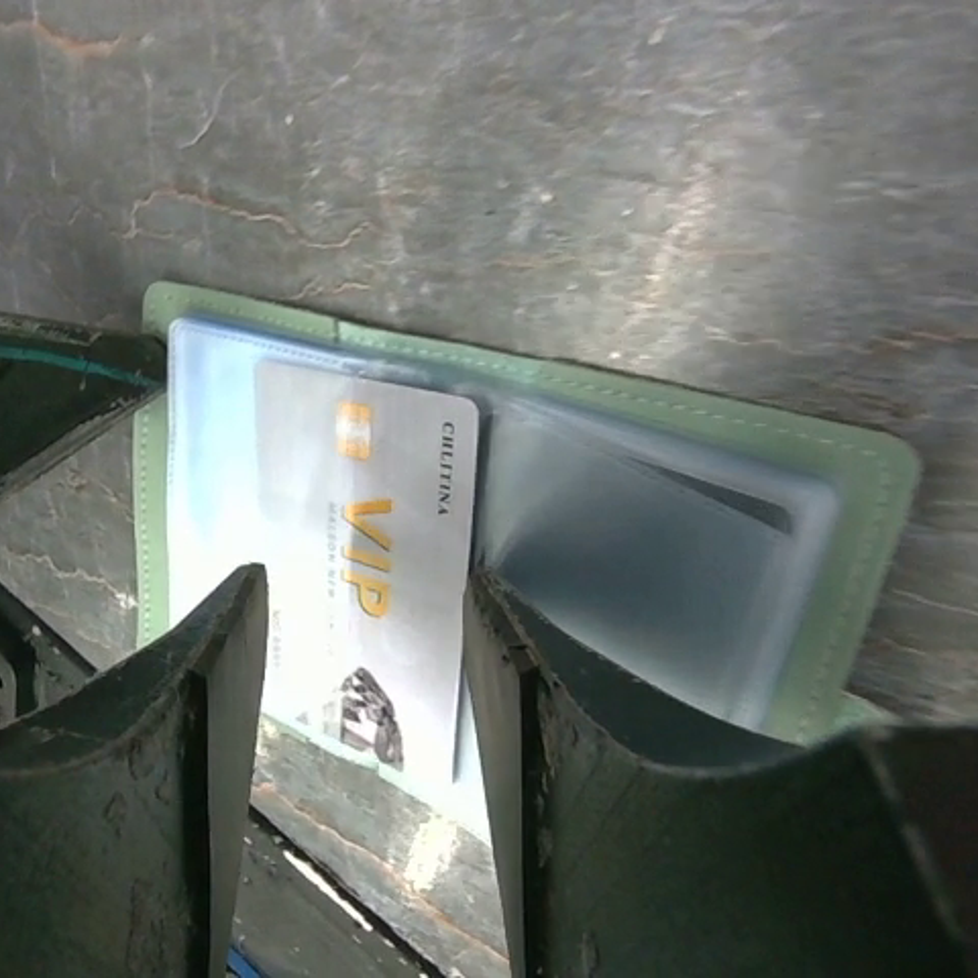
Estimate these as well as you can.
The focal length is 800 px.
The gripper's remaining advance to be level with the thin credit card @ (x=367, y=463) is 29 mm.
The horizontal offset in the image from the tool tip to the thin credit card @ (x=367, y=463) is 1 mm to the right.
